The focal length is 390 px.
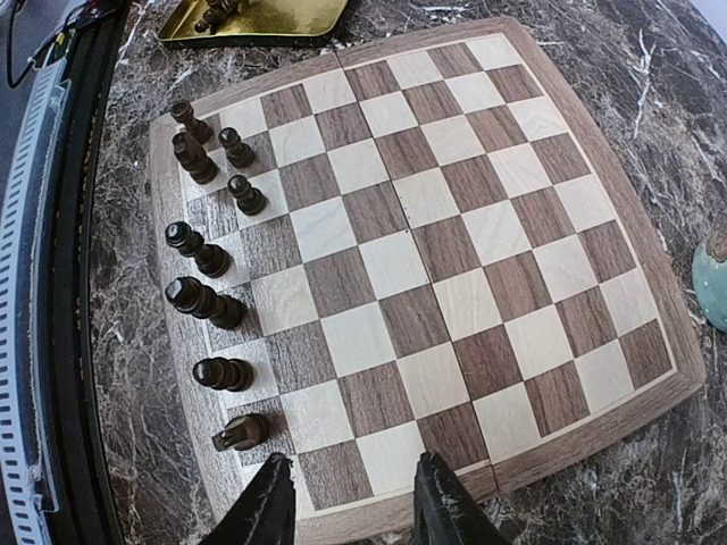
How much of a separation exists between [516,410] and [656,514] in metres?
0.145

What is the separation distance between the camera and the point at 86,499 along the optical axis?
19.3 centimetres

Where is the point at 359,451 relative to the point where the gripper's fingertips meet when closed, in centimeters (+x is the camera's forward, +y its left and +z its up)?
(7.8, -0.3, -3.2)

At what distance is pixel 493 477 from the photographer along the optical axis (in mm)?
162

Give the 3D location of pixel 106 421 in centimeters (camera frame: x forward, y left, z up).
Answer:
(20.8, 16.2, -9.7)

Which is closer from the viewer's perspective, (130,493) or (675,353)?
(675,353)

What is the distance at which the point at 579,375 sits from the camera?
0.169 meters

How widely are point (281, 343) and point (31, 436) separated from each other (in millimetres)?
221

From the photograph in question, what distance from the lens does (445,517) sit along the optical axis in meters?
0.066

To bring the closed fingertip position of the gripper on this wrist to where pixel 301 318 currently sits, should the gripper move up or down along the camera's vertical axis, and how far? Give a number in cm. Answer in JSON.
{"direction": "up", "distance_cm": 3.0}

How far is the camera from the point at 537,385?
0.561 ft

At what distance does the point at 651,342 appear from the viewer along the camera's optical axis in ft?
0.548

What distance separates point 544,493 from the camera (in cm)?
17.9

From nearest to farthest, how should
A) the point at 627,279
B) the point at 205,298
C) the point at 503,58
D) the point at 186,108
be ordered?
the point at 205,298 → the point at 627,279 → the point at 186,108 → the point at 503,58

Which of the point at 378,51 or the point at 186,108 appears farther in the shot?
the point at 378,51

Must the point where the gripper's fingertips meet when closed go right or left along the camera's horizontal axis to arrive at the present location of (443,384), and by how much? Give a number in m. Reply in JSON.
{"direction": "right", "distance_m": 0.043}

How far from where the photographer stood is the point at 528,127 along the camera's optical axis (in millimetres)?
209

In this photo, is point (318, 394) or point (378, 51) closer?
point (318, 394)

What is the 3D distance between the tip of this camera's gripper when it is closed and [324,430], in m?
0.087

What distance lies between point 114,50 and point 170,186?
0.244 metres

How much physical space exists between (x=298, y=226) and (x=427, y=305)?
0.080 m

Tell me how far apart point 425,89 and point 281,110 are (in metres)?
0.092

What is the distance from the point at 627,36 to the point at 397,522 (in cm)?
44.4

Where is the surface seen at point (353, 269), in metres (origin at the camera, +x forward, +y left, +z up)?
(0.197, 0.000, 0.002)

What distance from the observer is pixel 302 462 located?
0.173 meters

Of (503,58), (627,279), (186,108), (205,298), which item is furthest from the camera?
(503,58)

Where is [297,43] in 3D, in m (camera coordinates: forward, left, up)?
(0.277, 0.046, 0.187)
